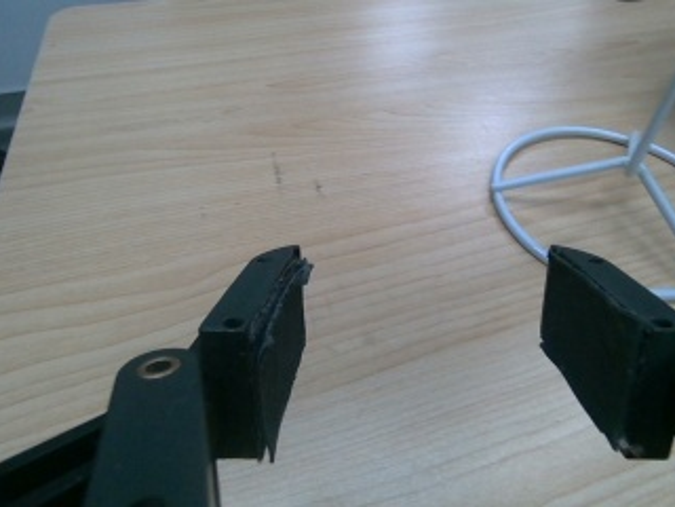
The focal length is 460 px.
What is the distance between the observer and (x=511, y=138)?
0.290 metres

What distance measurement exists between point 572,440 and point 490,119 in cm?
21.4

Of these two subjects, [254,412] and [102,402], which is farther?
[102,402]

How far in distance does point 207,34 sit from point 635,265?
1.203 ft

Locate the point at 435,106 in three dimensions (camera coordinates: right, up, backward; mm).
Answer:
(69, 102, -315)

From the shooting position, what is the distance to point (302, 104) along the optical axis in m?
0.320

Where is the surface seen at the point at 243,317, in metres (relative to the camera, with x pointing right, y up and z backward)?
(-0.015, -0.010, -0.075)

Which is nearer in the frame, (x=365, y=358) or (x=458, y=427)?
(x=458, y=427)

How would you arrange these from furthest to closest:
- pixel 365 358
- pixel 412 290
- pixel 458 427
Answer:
pixel 412 290, pixel 365 358, pixel 458 427

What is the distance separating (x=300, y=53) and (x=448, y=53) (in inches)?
4.71

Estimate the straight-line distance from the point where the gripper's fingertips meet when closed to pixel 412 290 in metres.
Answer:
0.104

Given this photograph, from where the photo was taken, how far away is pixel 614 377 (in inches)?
2.86

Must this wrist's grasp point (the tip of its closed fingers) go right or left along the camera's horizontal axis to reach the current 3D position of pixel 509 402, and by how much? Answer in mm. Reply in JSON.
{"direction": "right", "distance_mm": 49}

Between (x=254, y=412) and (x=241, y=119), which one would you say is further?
(x=241, y=119)

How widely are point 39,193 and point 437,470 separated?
0.825 ft

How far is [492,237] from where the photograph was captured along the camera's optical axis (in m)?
0.233

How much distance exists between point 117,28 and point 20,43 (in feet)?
3.639

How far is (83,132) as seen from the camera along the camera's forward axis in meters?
0.303

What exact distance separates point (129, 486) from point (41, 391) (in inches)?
6.67

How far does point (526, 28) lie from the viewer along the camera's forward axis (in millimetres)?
401

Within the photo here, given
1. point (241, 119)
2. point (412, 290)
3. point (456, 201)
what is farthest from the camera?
point (241, 119)

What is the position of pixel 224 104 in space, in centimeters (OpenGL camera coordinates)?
(-7.7, 10.2, -32.2)

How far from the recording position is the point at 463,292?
0.689 ft

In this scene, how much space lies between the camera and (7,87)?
4.356ft

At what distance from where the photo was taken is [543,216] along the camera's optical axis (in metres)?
0.242

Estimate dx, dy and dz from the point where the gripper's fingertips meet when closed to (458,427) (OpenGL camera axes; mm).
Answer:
(27, -64, -59)

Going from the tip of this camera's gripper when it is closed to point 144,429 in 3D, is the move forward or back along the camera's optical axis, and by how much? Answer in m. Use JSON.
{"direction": "back", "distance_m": 0.053}
